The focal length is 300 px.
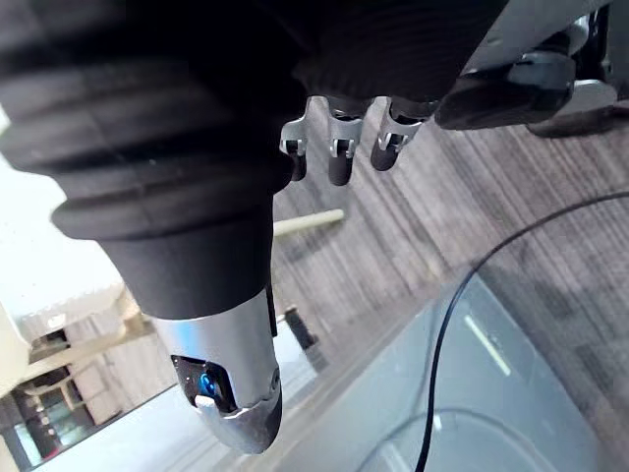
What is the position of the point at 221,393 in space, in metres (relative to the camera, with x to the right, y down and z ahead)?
(-0.022, 0.039, 0.078)

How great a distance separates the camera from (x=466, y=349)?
0.36 metres

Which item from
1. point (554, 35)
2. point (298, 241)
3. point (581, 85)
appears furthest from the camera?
point (298, 241)

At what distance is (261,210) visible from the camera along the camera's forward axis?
64mm

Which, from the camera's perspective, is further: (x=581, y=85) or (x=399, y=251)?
(x=399, y=251)

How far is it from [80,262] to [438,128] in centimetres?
60.2

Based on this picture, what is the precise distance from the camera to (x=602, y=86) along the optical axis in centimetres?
21.7

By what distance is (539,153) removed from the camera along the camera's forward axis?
0.43 meters

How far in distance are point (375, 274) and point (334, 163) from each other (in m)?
0.53

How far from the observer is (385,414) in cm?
25.6

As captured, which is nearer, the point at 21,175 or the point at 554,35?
the point at 554,35

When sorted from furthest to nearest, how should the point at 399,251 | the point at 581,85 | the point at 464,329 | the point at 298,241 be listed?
1. the point at 298,241
2. the point at 399,251
3. the point at 464,329
4. the point at 581,85

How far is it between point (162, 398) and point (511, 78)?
73.4 centimetres

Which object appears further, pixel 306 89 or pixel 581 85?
pixel 581 85

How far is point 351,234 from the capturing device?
0.69 m

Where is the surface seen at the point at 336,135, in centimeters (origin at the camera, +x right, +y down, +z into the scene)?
(1.6, -5.7, 15.2)

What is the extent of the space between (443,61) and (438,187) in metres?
0.51

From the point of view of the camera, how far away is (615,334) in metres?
0.43

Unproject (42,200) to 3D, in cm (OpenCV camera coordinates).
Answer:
(-37.4, -6.6, 41.9)

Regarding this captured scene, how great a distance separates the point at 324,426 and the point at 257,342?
18.6cm

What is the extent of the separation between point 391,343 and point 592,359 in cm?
39.7

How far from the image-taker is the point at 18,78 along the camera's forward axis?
4.1cm

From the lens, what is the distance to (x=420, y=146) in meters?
0.54
